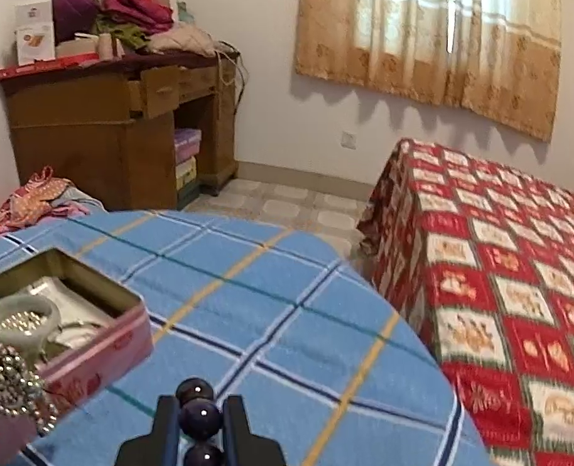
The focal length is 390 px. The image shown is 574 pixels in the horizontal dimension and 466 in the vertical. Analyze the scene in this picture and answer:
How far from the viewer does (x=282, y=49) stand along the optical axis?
79.60 inches

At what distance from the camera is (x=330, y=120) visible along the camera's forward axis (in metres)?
2.167

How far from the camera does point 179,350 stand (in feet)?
0.919

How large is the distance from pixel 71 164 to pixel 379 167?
64.90 inches

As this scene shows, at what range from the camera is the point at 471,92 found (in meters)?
1.776

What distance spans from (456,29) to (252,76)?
3.941ft

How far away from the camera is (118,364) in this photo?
9.60 inches

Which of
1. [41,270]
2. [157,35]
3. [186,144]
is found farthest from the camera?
[186,144]

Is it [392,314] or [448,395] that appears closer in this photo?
[448,395]

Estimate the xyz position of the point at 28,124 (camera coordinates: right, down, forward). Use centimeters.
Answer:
(-93.0, -46.4, 118.6)

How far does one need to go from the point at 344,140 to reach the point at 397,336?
2.008 m

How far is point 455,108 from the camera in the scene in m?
1.963

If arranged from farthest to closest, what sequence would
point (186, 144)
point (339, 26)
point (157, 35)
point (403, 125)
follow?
point (403, 125) > point (339, 26) > point (186, 144) > point (157, 35)

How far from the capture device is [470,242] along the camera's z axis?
1.835ft

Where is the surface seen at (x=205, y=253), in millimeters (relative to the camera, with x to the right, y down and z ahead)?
(-86, 21, 401)

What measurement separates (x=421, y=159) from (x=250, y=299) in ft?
2.695

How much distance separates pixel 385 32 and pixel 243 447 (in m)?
2.142

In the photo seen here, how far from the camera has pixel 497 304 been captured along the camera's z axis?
0.413 m

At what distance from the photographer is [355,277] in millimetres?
394

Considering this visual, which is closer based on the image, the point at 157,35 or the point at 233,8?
the point at 157,35

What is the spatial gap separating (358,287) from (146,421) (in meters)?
0.234

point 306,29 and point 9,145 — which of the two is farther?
point 306,29

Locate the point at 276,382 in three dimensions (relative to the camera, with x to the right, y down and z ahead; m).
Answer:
(-0.006, 0.105, 0.259)
